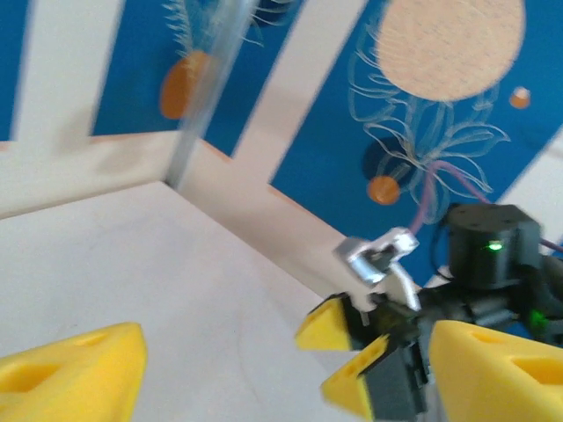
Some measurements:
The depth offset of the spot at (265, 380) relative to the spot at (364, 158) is -20.8 cm.
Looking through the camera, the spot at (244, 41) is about 75.8 cm away.
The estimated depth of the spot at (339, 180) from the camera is 75.3 cm.
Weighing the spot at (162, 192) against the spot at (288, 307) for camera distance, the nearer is the spot at (288, 307).
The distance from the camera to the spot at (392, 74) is 66.4 cm.
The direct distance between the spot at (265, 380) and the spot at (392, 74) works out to 58.9 cm.
